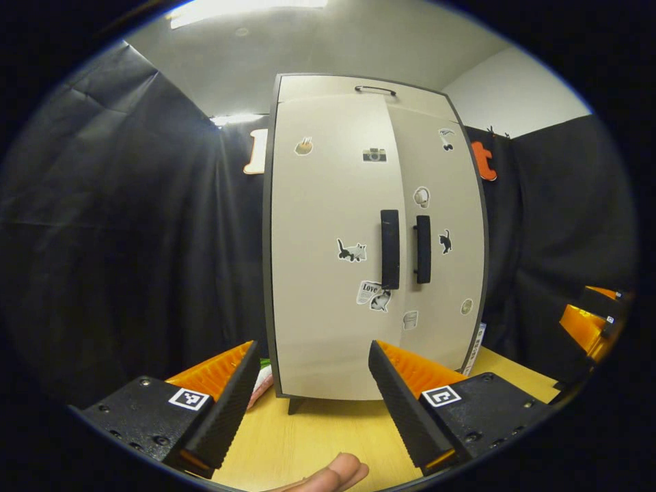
Query: please estimate depth for the point at (x=411, y=373)
[centimetres] Leave out the unit.
Result: 9.3
Query: Work out how far the point at (x=216, y=363) is from the point at (x=158, y=178). [centimetres] Leave out the unit.
Result: 68.7
Query: i need the depth for the point at (x=197, y=300)
[centimetres] Leave out the unit.
Result: 71.7
Query: Which of the point at (x=158, y=178) and the point at (x=216, y=363) is the camera farther from?
Result: point at (x=158, y=178)
